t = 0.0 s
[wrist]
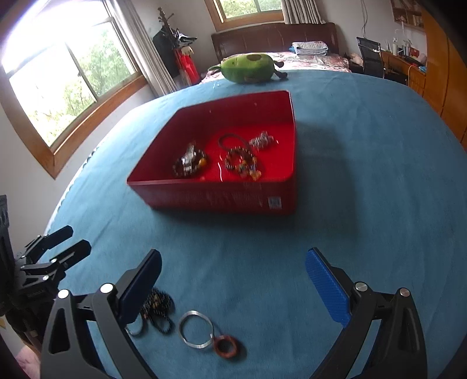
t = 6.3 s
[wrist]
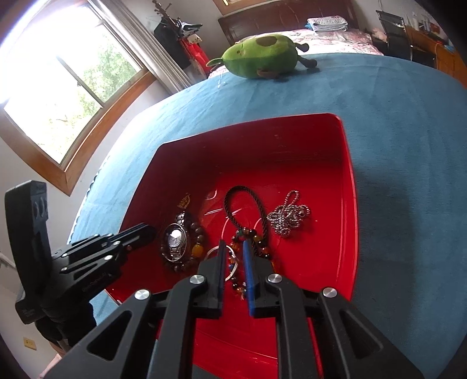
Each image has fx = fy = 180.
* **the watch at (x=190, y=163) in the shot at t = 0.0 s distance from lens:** 31.0 cm
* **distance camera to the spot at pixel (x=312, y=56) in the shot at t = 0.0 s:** 147.0 cm
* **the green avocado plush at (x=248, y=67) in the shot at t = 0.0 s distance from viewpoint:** 46.1 cm
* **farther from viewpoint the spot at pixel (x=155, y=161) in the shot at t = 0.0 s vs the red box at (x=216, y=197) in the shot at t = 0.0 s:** the spot at pixel (x=155, y=161) in the shot at t = 0.0 s
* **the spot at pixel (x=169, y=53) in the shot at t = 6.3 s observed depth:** 146.9 cm
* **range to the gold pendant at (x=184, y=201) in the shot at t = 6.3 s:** 26.4 cm
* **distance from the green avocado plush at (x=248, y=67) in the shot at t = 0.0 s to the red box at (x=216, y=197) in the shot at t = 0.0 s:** 49.1 cm
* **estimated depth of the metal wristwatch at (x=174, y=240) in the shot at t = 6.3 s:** 21.6 cm
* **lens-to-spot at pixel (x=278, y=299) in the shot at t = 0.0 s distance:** 16.6 cm
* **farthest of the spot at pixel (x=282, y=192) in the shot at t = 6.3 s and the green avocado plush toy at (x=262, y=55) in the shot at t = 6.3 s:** the green avocado plush toy at (x=262, y=55) in the shot at t = 6.3 s
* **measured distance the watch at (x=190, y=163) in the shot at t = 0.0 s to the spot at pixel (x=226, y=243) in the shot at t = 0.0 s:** 16.5 cm
